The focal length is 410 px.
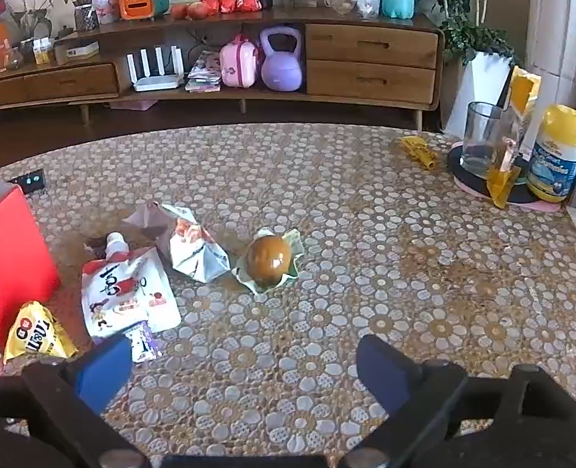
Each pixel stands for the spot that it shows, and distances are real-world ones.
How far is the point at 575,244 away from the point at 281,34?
143.8cm

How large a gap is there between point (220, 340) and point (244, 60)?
58.84 inches

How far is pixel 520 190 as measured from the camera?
0.458 m

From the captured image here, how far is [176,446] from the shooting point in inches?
9.14

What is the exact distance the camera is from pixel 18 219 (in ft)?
0.924

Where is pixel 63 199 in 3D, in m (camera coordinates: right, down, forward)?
(-0.275, -0.045, 0.462)

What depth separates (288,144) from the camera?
549 mm

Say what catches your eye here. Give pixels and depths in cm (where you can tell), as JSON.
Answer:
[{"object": "wooden sideboard", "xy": [371, 46], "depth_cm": 142.4}, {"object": "crumpled silver wrapper", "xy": [193, 242], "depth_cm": 31.9}, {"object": "small yellow bag", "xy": [37, 335], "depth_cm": 26.6}, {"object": "gold patterned cloth", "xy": [366, 253], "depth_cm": 37.6}, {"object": "glass", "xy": [481, 139]}, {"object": "yellow-lidded bottle", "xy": [557, 153], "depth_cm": 39.5}]

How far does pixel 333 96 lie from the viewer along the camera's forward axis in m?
1.581

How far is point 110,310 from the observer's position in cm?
27.9

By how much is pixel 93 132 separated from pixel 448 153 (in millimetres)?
1734

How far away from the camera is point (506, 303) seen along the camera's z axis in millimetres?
324

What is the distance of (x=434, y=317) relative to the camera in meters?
0.315

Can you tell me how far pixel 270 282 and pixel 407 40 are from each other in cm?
136.9

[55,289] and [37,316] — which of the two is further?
[55,289]

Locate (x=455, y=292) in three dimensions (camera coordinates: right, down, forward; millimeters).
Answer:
(144, 49, 336)

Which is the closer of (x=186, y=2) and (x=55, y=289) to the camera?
(x=55, y=289)
